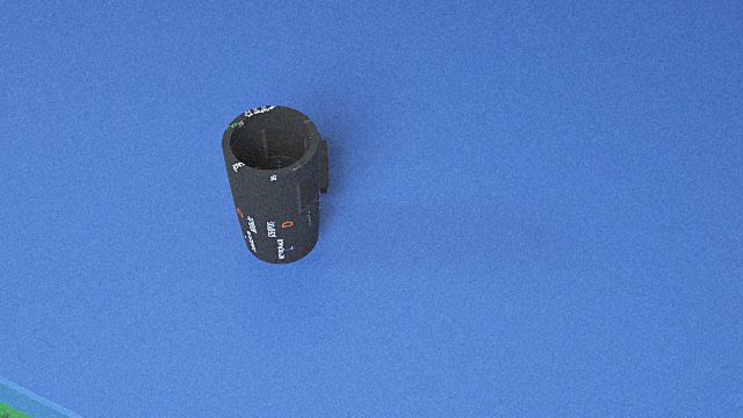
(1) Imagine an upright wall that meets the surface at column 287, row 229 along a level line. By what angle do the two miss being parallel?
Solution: about 3 deg
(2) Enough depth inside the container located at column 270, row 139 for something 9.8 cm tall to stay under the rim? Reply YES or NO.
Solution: NO
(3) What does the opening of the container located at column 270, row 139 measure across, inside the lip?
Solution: about 3.6 cm
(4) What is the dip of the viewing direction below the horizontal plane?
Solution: about 51 deg
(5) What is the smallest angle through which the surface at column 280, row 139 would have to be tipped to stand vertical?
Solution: about 1 deg
